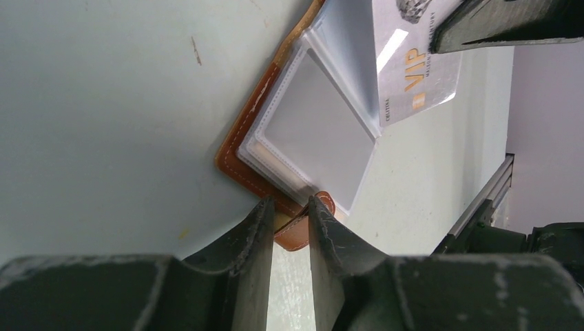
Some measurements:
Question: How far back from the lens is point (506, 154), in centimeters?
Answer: The camera is 64.8 cm from point (506, 154).

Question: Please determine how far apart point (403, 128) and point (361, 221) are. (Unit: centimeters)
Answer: Somewhere around 9.2 cm.

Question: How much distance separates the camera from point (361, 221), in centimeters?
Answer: It's 22.5 cm away.

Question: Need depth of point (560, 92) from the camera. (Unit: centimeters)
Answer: Somewhere near 55.8 cm.

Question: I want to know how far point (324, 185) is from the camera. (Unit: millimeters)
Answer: About 169 mm from the camera.

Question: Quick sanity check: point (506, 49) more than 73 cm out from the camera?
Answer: No

